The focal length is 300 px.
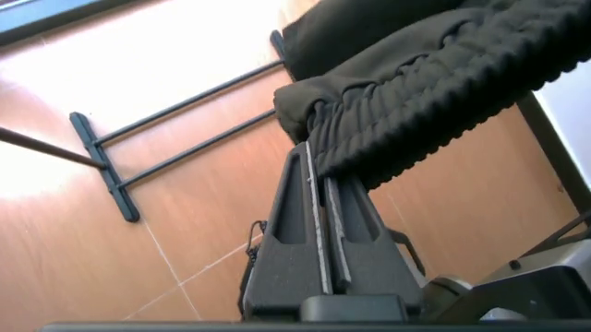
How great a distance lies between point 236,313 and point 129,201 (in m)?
0.522

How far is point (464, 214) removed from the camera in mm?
1254

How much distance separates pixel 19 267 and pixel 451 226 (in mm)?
1536

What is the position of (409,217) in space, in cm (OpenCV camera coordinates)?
(46.3, 20.3, 119.8)

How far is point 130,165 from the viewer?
1.023 m

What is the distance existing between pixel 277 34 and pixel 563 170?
140.9cm

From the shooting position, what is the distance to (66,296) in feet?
3.100

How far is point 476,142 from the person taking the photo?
1323 millimetres

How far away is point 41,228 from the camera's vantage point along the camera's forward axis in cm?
95.2

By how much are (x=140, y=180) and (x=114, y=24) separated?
58.2 centimetres

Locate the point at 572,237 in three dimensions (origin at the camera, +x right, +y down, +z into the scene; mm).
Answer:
(321, 83, 344)

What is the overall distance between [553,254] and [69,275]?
121.0 centimetres

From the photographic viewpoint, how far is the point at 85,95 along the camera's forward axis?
102.9 cm

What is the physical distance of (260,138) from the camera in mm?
1132

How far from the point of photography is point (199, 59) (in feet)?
3.701

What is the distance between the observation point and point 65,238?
96.1 centimetres

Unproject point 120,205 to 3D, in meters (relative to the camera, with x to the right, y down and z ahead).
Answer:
(-0.567, 0.129, 0.985)

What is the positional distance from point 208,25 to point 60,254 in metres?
0.949
